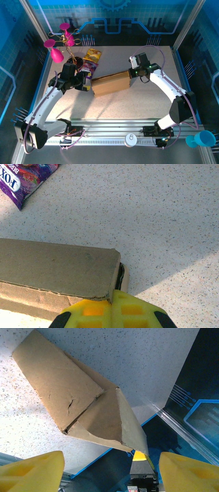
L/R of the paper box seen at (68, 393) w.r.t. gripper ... left
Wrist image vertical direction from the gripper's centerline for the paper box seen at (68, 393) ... up
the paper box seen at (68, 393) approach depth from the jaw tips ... 4.9 cm
